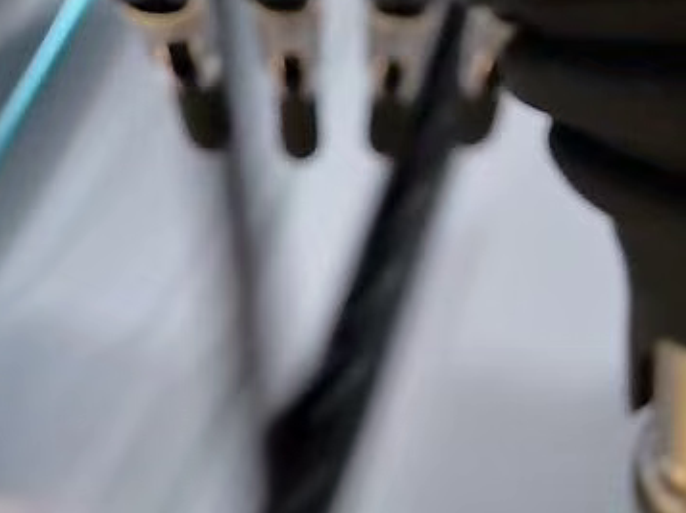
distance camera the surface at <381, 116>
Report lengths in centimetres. I'd estimate 17.9 centimetres.
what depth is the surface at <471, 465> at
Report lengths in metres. 0.576 metres, roughly.
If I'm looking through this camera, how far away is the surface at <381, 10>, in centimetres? Looks like 12.2 centimetres.
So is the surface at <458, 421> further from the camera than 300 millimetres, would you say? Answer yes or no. Yes
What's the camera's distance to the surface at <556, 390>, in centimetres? Somewhere near 56.6 centimetres.
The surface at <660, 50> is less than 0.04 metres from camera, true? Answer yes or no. No
